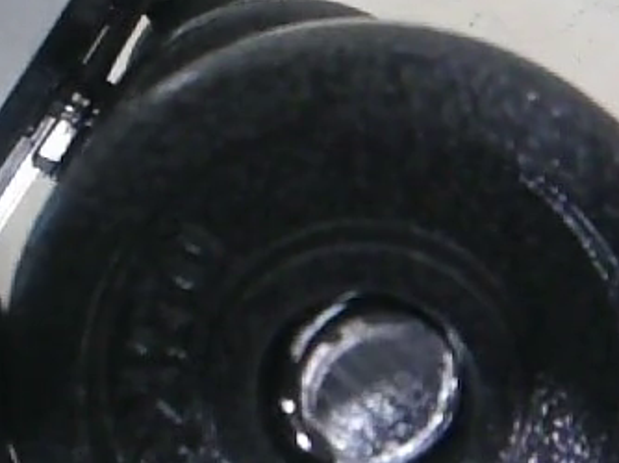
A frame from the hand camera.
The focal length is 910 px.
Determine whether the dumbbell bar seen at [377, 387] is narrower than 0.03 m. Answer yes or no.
Yes.
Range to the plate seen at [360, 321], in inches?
~3.5 in.
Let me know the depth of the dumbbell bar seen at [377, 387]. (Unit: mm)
~88 mm.
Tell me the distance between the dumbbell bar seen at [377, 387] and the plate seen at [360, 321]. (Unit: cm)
~0.6 cm.
